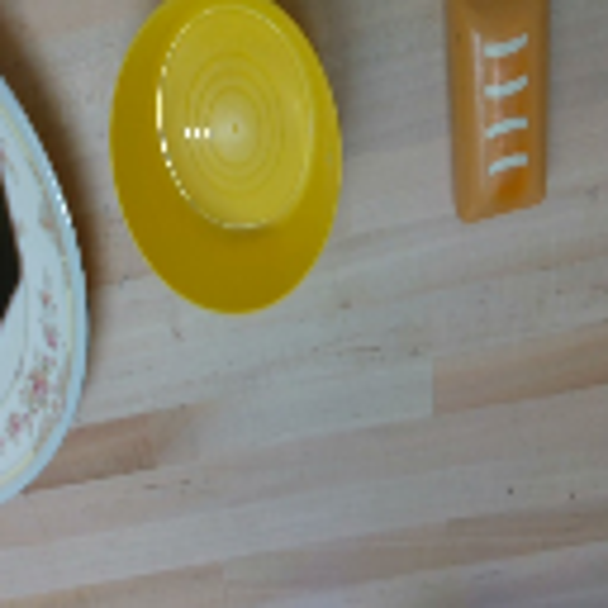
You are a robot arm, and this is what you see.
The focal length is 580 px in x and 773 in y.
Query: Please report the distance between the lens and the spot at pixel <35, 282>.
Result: ~36.3 centimeters
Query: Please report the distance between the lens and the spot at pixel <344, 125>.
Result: ~32.7 centimeters
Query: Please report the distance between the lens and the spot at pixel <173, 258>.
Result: ~33.1 centimeters
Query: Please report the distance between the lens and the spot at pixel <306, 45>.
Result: ~30.5 centimeters
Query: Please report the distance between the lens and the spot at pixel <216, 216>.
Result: ~34.2 centimeters
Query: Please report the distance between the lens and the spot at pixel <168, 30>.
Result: ~31.2 centimeters
